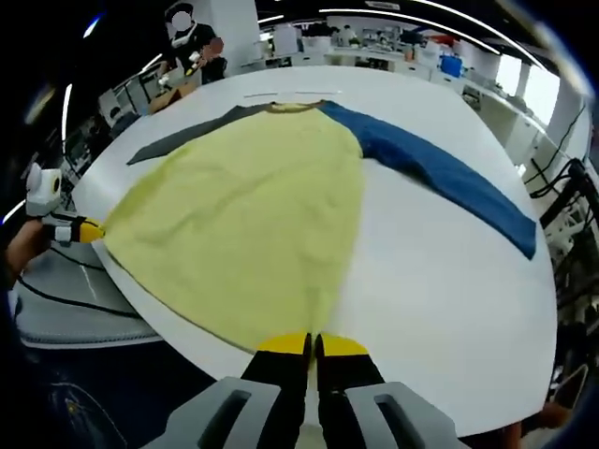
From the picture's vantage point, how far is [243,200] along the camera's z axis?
20.5cm

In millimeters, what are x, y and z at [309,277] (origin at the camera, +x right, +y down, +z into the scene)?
(0, 29, 154)

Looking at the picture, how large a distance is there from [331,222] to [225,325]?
0.422 feet

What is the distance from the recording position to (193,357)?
126mm

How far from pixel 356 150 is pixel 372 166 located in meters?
0.029

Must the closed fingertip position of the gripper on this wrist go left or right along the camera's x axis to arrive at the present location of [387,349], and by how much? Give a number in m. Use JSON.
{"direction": "right", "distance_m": 0.046}

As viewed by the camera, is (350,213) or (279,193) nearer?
(350,213)

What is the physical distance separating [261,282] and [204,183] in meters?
0.169

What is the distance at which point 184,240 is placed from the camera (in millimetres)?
187

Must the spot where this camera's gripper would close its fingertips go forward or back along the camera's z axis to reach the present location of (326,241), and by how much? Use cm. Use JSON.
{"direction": "forward", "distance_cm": 4.1}

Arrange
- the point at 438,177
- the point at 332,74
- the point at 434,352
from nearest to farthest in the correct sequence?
the point at 434,352 → the point at 438,177 → the point at 332,74

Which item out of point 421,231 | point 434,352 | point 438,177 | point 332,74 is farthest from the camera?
point 332,74

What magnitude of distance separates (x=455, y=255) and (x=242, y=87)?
0.809 meters

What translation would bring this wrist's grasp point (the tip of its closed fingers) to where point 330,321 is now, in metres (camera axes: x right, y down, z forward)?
(0.004, 0.004, 0.008)

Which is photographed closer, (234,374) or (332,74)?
(234,374)

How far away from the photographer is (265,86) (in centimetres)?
49.5

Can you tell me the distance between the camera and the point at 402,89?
401 millimetres

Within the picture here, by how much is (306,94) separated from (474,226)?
17.75 inches

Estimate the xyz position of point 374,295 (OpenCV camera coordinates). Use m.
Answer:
(0.050, 0.042, 0.142)

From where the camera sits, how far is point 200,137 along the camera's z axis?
31.5cm

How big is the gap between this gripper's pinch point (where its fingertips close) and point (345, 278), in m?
0.039

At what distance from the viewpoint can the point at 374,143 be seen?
22.7 centimetres

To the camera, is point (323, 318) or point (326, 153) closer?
point (323, 318)

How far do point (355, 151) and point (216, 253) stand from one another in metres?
0.196

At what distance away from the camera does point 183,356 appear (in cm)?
12.6

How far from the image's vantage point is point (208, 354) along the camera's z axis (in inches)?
5.02

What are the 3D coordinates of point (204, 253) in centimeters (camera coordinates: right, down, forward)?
(-10.3, 1.2, 17.6)
